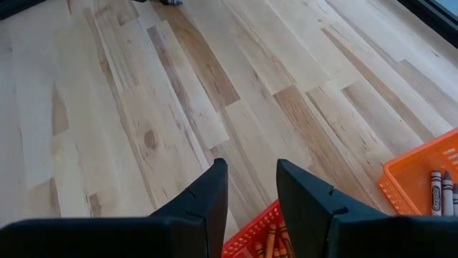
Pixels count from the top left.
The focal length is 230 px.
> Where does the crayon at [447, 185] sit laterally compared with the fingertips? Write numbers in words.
two hundred forty-two millimetres to the right
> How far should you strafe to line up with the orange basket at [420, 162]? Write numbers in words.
two hundred twenty-five millimetres to the right
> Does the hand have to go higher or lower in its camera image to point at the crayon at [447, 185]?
down
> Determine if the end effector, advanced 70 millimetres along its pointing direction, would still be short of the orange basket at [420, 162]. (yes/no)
yes
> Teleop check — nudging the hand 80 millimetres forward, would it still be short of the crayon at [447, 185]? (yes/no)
yes
